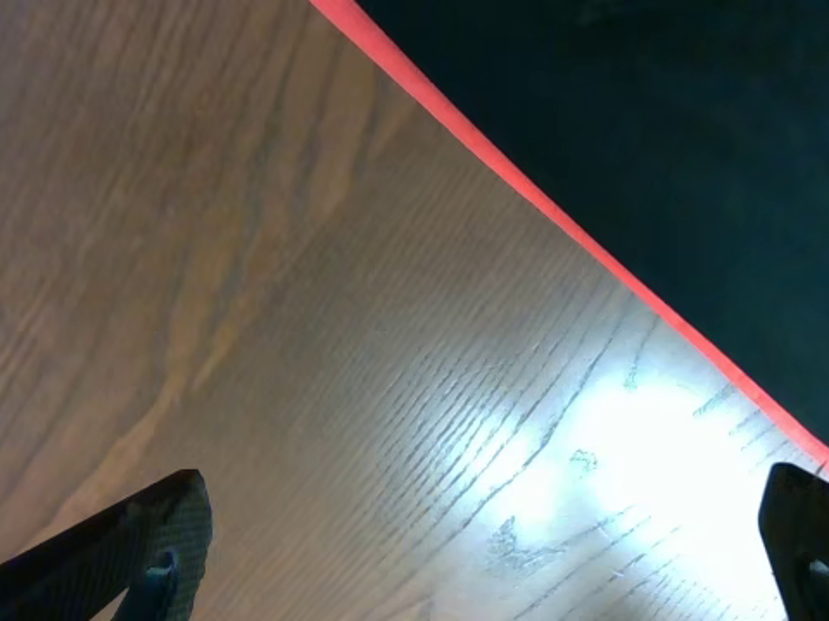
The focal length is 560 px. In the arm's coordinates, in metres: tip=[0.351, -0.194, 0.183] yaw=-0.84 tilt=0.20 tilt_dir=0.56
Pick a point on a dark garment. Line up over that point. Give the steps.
Dark garment: at (783, 145)
Spot straight below the gripper: (468, 290)
Offset right in the picture ≈ 0.147 m
Offset up in the picture ≈ 0.072 m
Picture right, in the arm's axes = (cos(yaw), sin(yaw)) = (cos(-0.84), sin(-0.84)) = (0.667, -0.745)
Picture up, in the arm's axes = (-sin(yaw), cos(yaw)) = (0.745, 0.667)
Move = offset right × picture right + offset up × picture up = 0.147 × (0.667, -0.745) + 0.072 × (0.745, 0.667) = (0.152, -0.061) m
Target = tip + move = (0.351, -0.194) + (0.152, -0.061) = (0.503, -0.255) m
Distance to move = √(0.152² + (-0.061)²) = 0.164 m
Lined up before moving (within 0.02 m)? 0.164 ≥ 0.02, so no
